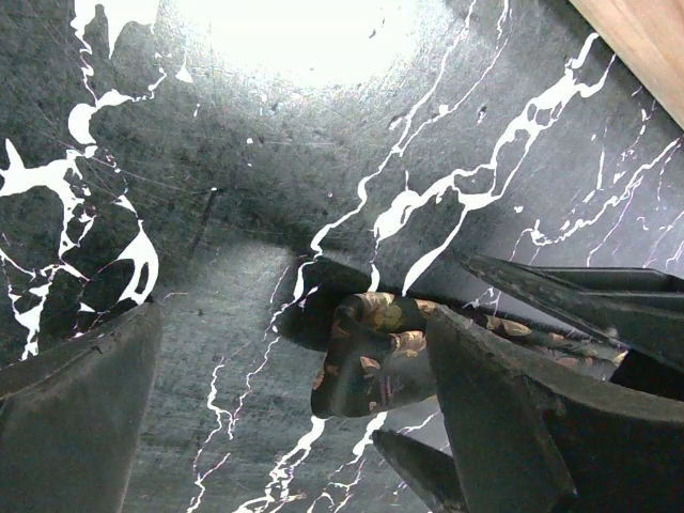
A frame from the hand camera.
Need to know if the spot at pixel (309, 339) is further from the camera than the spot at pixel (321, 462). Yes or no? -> no
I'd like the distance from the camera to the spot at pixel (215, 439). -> 7.2 inches
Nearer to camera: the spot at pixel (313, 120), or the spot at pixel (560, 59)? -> the spot at pixel (313, 120)
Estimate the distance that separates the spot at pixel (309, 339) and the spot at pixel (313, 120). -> 3.3 inches
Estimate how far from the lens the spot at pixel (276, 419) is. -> 7.6 inches
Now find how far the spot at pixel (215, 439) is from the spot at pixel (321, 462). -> 2.4 inches
